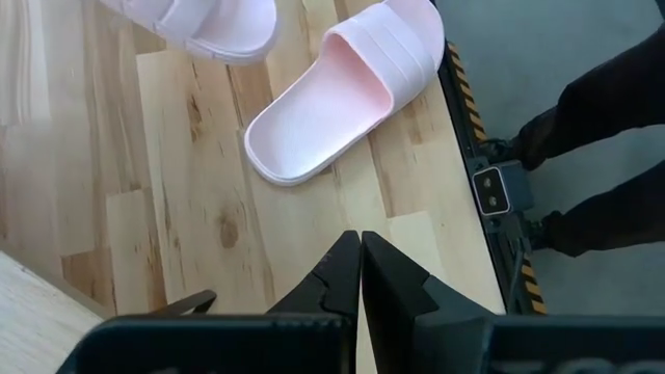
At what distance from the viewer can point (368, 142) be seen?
0.352 m

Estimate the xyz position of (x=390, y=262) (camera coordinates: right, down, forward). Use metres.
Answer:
(0.013, 0.017, 0.081)

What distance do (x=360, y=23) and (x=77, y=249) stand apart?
341mm

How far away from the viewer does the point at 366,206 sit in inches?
13.36

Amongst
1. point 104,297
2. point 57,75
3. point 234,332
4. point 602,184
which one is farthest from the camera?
point 602,184

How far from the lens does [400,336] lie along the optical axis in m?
0.066

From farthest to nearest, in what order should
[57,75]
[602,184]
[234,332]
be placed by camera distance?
[602,184]
[57,75]
[234,332]

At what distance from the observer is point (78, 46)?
1.143 ft

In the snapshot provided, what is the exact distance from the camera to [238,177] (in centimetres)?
33.5

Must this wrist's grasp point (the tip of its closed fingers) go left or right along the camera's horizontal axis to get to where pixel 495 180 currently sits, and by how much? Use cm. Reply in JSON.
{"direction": "right", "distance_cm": 13.6}

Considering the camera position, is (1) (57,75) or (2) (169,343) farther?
(1) (57,75)

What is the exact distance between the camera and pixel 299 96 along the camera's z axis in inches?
13.02

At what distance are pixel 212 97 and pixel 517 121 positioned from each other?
1285 millimetres

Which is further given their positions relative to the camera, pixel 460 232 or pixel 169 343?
pixel 460 232

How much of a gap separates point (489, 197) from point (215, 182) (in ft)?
0.874

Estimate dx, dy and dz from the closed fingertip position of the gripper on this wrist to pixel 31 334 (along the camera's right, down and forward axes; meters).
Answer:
(-0.174, 0.059, 0.071)

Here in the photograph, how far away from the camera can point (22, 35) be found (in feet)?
1.135

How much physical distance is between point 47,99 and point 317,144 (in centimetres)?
27.8

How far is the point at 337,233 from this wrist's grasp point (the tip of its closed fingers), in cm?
22.4

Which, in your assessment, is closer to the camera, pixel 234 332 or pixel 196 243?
pixel 234 332

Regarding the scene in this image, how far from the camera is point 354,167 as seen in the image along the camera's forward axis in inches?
13.62

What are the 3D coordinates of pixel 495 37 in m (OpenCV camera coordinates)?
(0.658, -0.625, 1.370)

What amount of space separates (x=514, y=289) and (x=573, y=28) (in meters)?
1.580

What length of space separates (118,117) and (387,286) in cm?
36.3

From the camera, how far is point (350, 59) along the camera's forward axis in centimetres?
34.1

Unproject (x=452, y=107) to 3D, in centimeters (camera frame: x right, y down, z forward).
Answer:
(12.8, -9.0, 36.5)

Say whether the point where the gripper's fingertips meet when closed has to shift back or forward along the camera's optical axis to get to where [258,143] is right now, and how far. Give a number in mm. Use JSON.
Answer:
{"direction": "forward", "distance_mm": 206}
